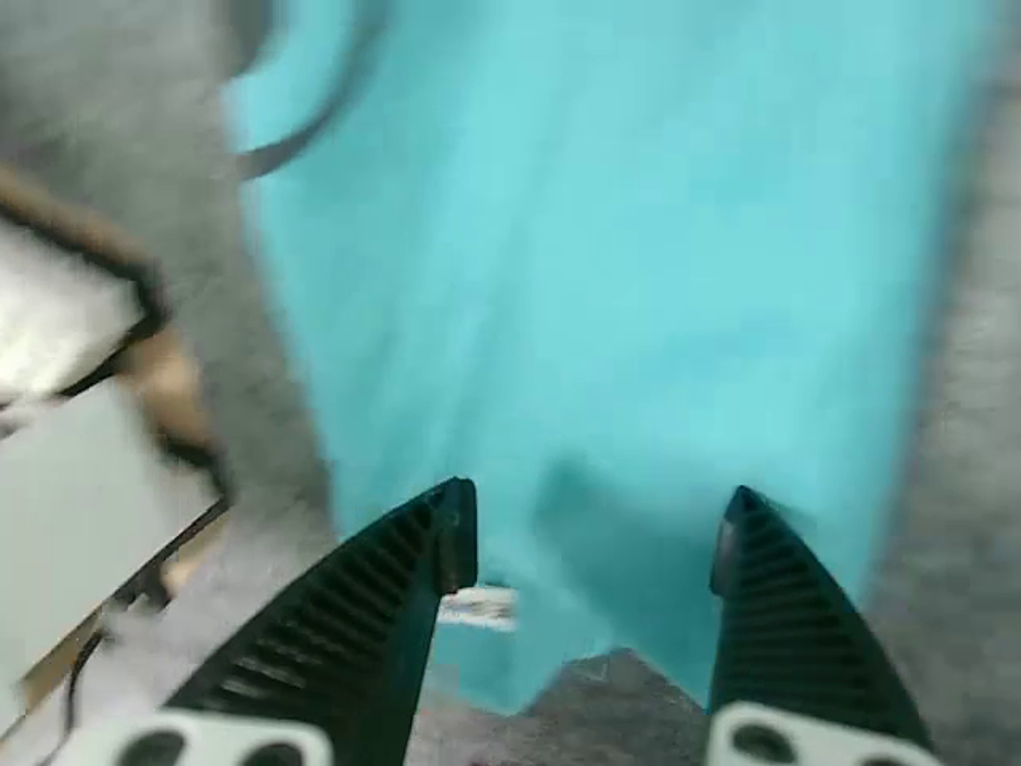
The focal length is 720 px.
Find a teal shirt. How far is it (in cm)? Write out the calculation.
Location: (607, 288)
Edges: (292, 355), (914, 355)
Apparent size = 914 - 292 = 622 px
Physical size ≈ 13.3 cm
Depth = focal length × physical size / apparent size = 720 × 13.3 / 622 = 15.4 cm
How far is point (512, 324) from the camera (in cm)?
15.2
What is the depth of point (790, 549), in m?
0.11
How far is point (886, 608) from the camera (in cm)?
15.7
